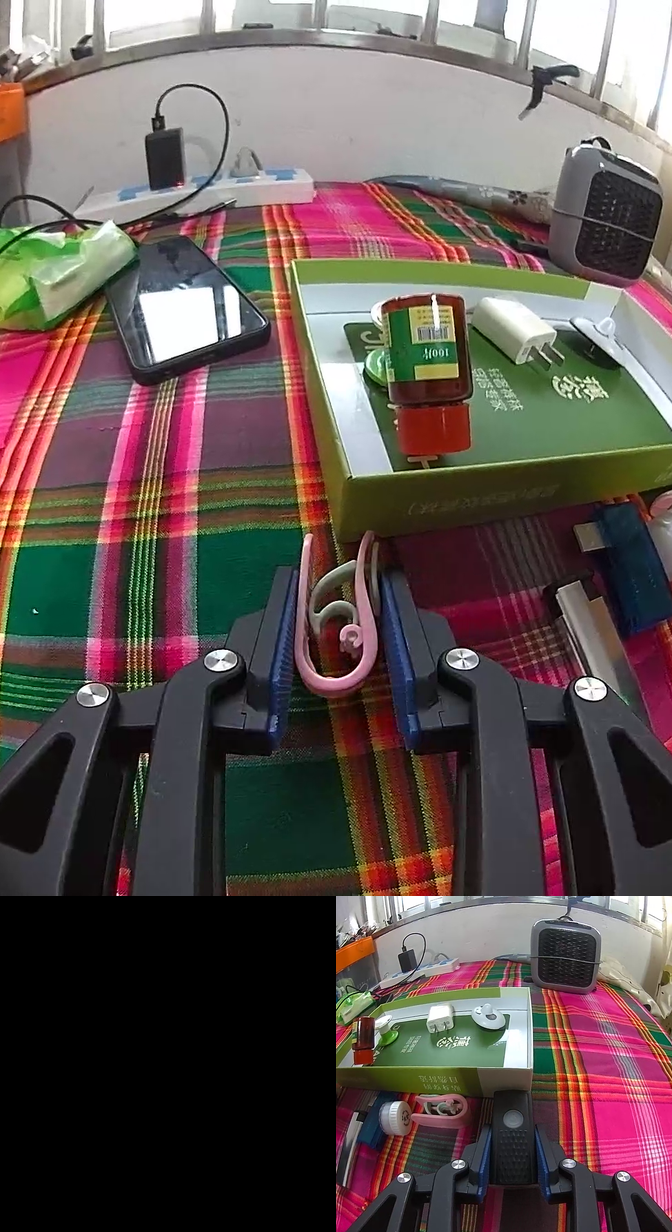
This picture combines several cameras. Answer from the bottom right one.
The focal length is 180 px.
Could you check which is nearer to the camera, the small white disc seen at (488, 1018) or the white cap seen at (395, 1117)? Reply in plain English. The closer one is the white cap.
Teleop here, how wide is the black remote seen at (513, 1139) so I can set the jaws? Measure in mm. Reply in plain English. Maybe 26 mm.
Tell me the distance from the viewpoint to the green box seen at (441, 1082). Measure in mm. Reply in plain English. The camera is 133 mm from the green box seen at (441, 1082).
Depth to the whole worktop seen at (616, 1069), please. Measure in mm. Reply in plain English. Somewhere near 165 mm.
